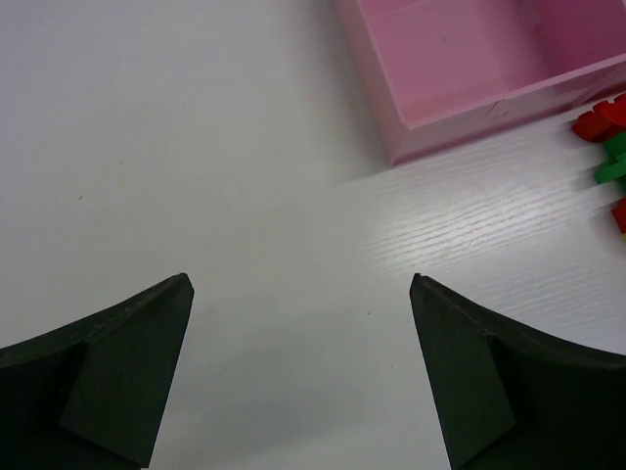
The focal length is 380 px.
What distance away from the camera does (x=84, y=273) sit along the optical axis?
0.964 feet

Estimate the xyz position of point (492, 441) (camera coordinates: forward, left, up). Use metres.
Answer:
(0.082, -0.038, -0.045)

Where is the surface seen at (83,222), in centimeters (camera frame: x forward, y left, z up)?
(29.9, 18.3, 1.0)

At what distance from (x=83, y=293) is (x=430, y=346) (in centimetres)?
27.4

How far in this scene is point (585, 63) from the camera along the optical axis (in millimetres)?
267

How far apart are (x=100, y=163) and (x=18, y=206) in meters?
0.075

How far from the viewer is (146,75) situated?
31.2 centimetres

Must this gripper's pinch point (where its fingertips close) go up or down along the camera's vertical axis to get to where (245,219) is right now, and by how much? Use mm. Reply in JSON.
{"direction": "up", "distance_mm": 30}

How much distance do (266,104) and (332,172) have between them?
77 mm

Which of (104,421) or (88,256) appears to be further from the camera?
(88,256)

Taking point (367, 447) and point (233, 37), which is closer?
point (367, 447)

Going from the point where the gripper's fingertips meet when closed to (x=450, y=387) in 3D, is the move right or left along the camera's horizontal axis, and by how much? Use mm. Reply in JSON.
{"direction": "right", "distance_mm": 45}

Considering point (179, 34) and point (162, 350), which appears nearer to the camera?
point (162, 350)

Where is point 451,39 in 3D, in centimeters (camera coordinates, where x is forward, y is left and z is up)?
(29.6, -10.5, 15.2)

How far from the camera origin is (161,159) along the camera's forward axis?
30.2cm

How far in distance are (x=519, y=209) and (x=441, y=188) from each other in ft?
0.193

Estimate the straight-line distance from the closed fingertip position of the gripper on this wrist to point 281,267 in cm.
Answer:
13.8

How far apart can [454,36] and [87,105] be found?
0.984ft

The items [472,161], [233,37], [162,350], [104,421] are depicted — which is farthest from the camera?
[233,37]

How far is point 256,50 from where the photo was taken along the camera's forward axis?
12.15 inches

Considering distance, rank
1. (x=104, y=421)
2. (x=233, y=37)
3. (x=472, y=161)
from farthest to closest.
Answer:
(x=233, y=37) → (x=472, y=161) → (x=104, y=421)

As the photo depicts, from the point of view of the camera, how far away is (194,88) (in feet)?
1.010

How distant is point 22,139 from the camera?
31.2 centimetres

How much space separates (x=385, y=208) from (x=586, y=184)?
5.85 inches

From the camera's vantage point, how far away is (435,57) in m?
0.295

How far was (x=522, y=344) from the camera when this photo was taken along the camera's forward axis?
0.078 meters

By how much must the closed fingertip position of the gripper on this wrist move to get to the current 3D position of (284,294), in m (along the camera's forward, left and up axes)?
(0.133, 0.017, -0.025)
